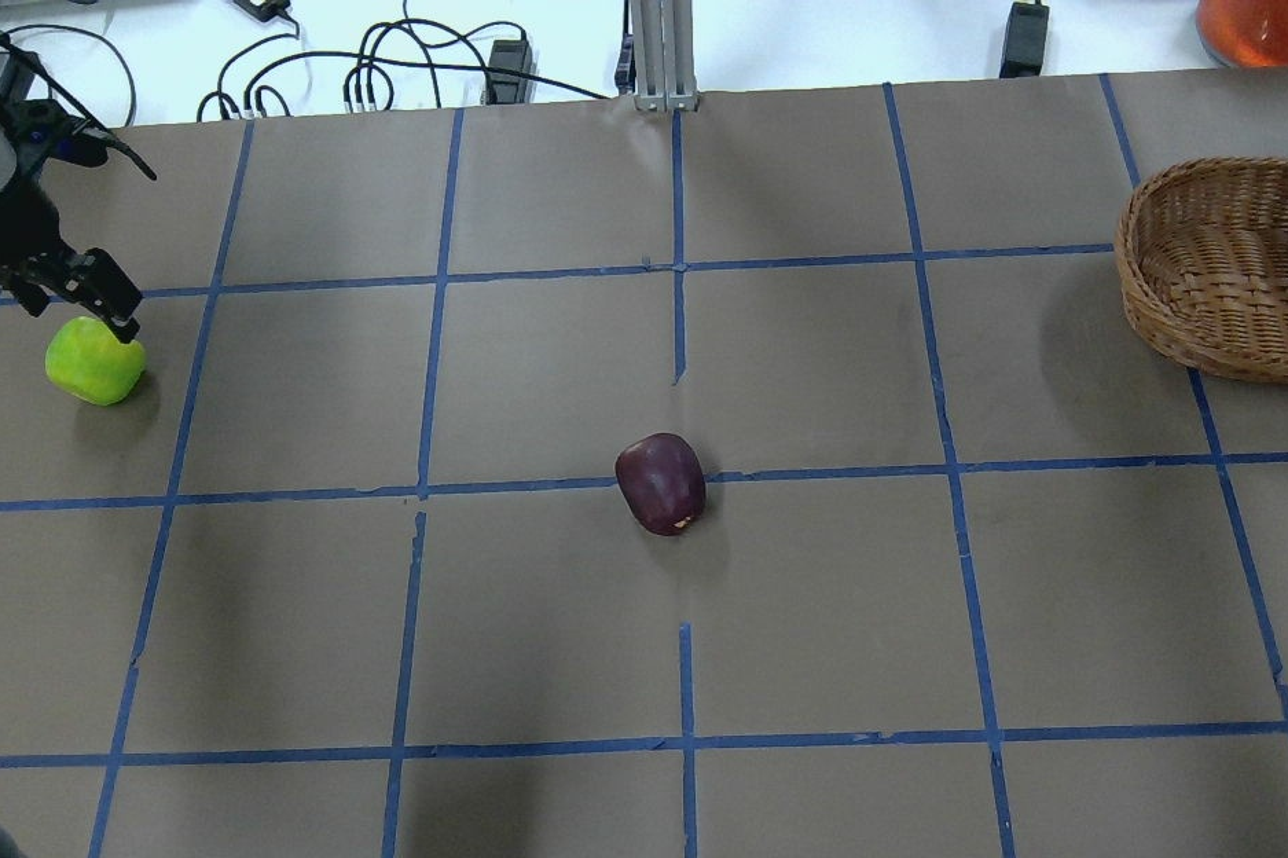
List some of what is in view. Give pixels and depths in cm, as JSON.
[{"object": "black power adapter", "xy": [1023, 48], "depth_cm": 115.2}, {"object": "aluminium frame post", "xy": [661, 30], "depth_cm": 97.2}]
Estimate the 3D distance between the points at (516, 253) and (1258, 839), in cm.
83.8
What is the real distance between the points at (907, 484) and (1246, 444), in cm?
30.8
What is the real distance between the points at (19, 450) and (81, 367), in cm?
12.2
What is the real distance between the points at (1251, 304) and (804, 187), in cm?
44.4
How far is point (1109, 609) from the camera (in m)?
0.812
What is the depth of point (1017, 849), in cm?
74.2
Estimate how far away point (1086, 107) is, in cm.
103.8
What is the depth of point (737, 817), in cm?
76.1
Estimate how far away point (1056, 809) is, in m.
0.748
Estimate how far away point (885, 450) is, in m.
0.887
